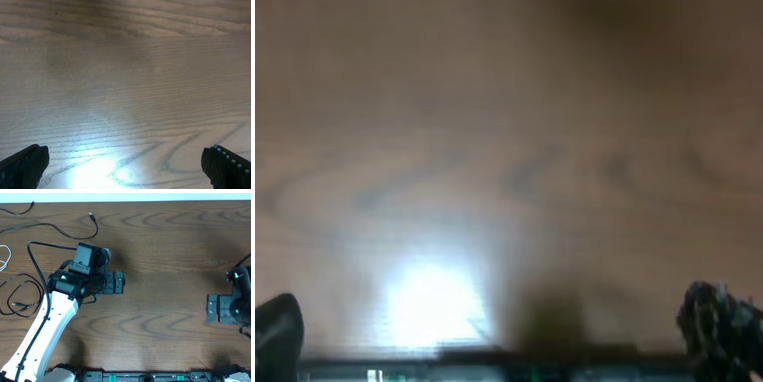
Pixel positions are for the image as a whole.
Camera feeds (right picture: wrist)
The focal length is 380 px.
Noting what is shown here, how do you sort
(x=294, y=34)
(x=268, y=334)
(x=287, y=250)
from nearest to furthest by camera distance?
1. (x=268, y=334)
2. (x=294, y=34)
3. (x=287, y=250)

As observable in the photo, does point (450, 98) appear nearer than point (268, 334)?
No

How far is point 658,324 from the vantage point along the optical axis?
38.0 cm

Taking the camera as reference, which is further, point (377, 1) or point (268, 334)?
point (377, 1)

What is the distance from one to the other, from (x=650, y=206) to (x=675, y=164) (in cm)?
4.4

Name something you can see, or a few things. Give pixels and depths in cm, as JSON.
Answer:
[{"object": "dark base rail", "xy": [478, 357], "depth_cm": 37.5}]

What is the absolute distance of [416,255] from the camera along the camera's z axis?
1.185 feet

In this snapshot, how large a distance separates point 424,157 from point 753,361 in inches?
12.24

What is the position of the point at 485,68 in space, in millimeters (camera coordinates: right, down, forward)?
(-22, -112, 346)

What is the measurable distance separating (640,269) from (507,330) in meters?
0.141

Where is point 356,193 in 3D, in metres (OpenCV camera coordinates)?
(-0.146, 0.003, 0.352)

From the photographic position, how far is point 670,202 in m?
0.368

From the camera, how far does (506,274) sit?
368 mm

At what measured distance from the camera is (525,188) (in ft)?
1.181

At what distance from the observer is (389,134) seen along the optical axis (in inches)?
13.68

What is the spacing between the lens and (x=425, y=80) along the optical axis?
0.344 meters

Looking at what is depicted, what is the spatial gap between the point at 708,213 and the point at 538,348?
0.208 metres

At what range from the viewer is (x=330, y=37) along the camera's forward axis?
1.096ft
